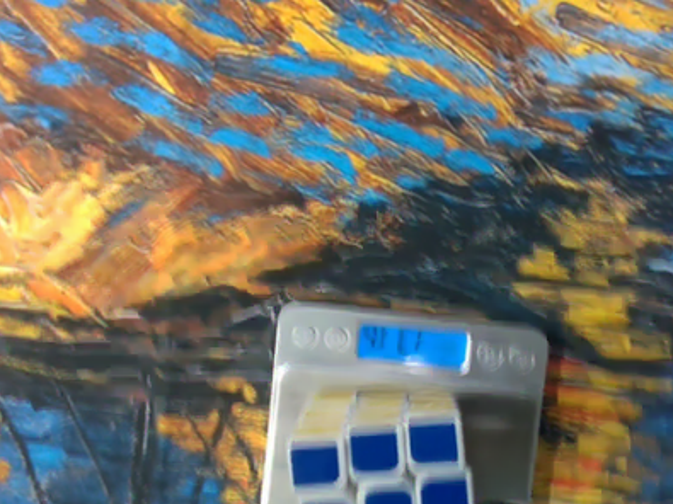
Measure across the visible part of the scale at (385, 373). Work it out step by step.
Physical size: about 10.4 cm
Opposite edges: (269, 415), (535, 444)
Apparent size = sqrt((535 - 269)^2 + (444 - 415)^2) = 268 px
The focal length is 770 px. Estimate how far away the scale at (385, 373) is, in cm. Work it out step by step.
Depth = focal length * physical size / apparent size = 770 * 10.4 / 268 = 29.9 cm
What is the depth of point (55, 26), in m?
0.30
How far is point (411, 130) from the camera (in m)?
0.30
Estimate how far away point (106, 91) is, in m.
0.30
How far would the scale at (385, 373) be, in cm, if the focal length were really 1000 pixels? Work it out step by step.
Depth = focal length * physical size / apparent size = 1000 * 10.4 / 268 = 38.8 cm
